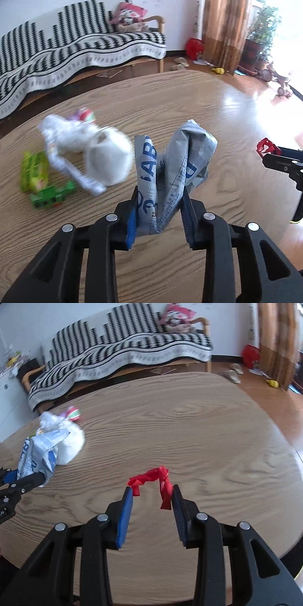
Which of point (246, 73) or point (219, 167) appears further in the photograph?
point (246, 73)

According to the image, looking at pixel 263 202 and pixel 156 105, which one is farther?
pixel 156 105

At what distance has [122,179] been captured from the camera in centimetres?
20.8

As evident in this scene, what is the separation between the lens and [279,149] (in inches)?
5.74

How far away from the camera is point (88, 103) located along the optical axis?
337 millimetres

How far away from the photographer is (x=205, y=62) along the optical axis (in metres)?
1.813

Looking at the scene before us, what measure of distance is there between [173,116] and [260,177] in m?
0.215

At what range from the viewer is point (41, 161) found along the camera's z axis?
17.9cm

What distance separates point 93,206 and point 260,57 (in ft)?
9.422

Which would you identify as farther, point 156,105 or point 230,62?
point 230,62

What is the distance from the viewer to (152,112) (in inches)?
12.26

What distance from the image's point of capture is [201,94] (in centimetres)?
36.7

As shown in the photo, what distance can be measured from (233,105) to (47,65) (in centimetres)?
101.6

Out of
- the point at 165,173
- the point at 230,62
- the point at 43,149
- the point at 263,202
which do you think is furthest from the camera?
the point at 230,62

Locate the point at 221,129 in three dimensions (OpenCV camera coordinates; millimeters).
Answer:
(148, -48, 286)

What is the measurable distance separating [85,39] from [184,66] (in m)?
1.223

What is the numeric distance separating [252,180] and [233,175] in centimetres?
3.9

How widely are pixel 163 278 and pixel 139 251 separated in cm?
4.7

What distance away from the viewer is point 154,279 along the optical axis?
12.9cm

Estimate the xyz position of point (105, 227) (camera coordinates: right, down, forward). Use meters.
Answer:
(-0.024, 0.039, 0.067)

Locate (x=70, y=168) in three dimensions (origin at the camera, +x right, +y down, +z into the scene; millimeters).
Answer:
(-112, 23, 183)

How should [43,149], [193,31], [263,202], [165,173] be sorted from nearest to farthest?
[165,173] → [263,202] → [43,149] → [193,31]

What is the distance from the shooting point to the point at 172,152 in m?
0.107
